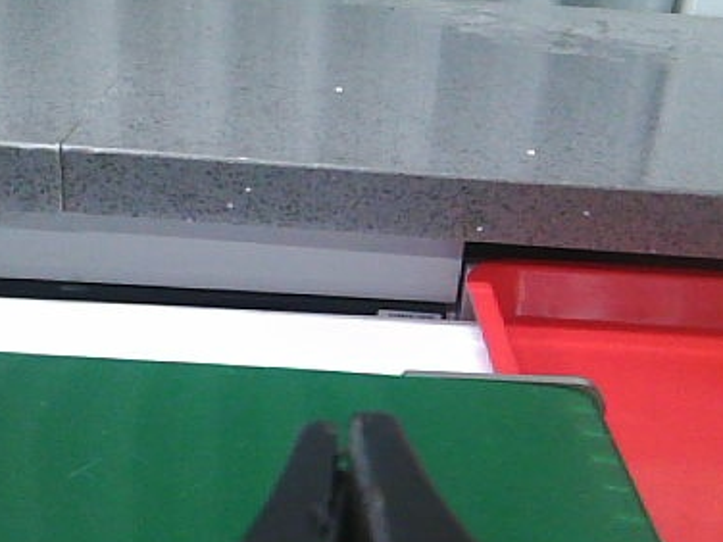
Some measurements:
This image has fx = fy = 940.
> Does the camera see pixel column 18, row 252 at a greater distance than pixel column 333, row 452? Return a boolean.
True
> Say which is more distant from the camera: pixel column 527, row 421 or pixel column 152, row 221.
Pixel column 152, row 221.
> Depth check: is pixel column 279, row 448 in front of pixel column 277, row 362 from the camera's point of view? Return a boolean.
True
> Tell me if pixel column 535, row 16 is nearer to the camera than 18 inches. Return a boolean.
False
